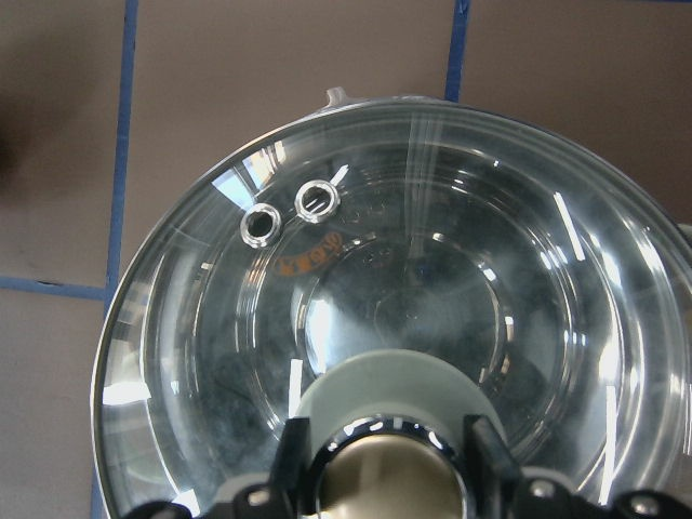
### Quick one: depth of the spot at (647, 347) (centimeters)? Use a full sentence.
The camera sees the spot at (647, 347) at a depth of 20.6 cm.

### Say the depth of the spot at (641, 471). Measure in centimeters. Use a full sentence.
The spot at (641, 471) appears at a camera distance of 20.6 cm.

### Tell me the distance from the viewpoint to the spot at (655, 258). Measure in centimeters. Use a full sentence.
The spot at (655, 258) sits 19.1 cm from the camera.

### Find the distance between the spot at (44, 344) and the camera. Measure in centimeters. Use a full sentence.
The distance from the camera to the spot at (44, 344) is 39.5 cm.

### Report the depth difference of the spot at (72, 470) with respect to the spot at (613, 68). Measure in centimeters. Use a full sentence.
In this image, the spot at (72, 470) is behind the spot at (613, 68) by roughly 6.8 cm.

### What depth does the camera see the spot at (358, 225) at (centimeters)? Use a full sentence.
Relative to the camera, the spot at (358, 225) sits at a depth of 25.3 cm.

